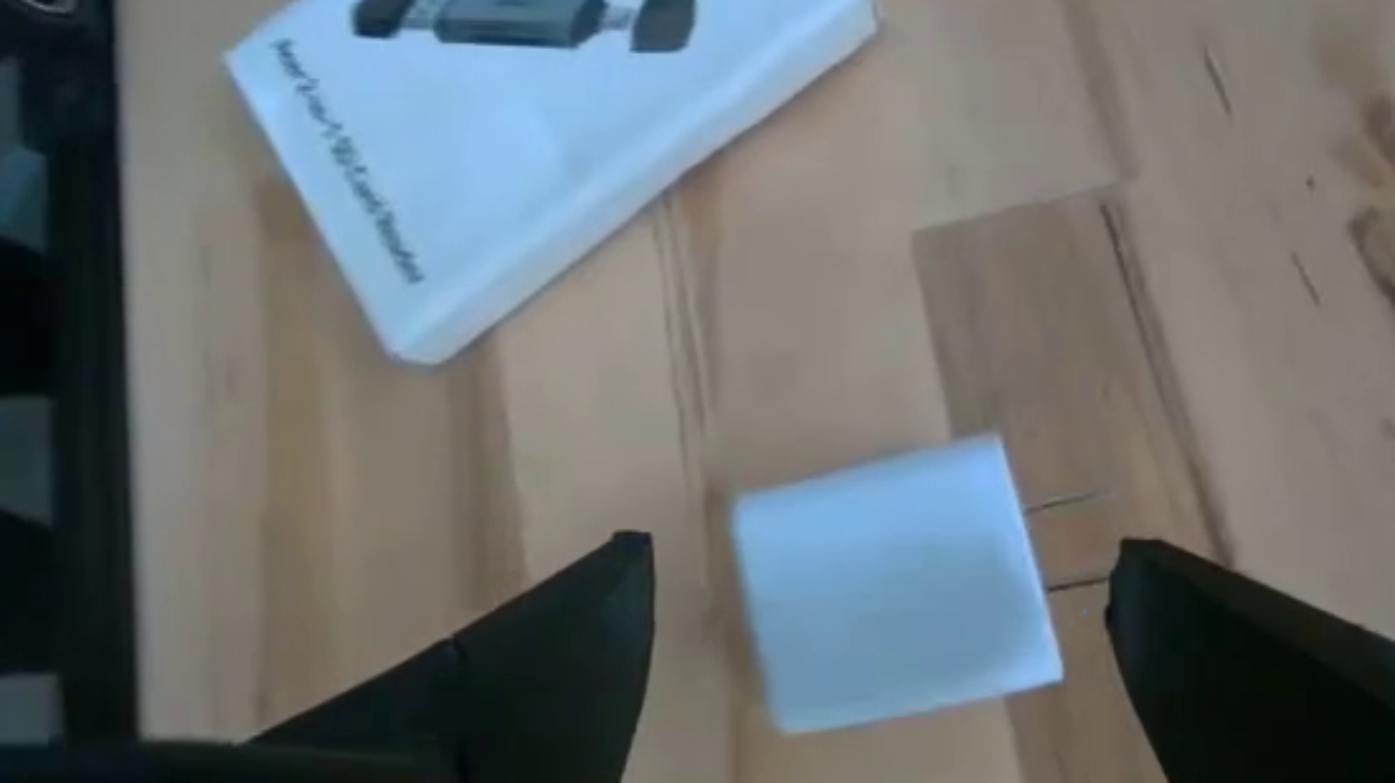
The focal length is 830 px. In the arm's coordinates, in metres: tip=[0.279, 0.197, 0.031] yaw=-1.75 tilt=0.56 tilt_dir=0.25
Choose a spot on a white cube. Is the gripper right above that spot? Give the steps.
White cube: pixel (888, 619)
Going straight down, the gripper lands at: (909, 559)
Offset right in the picture ≈ -0.003 m
Offset up in the picture ≈ -0.009 m
Picture right, in the arm's axes = (cos(yaw), sin(yaw)) = (cos(-1.75), sin(-1.75)) = (-0.178, -0.984)
Picture up, in the arm's axes = (-sin(yaw), cos(yaw)) = (0.984, -0.178)
Move = offset right · picture right + offset up · picture up = -0.003 · (-0.178, -0.984) + (-0.009) · (0.984, -0.178) = (-0.008, 0.005) m
Goal = tip + move = (0.279, 0.197) + (-0.008, 0.005) = (0.271, 0.202) m
Distance to move = √((-0.008)² + 0.005²) = 0.009 m
Lined up (within 0.02 m)? 0.009 < 0.02, so yes
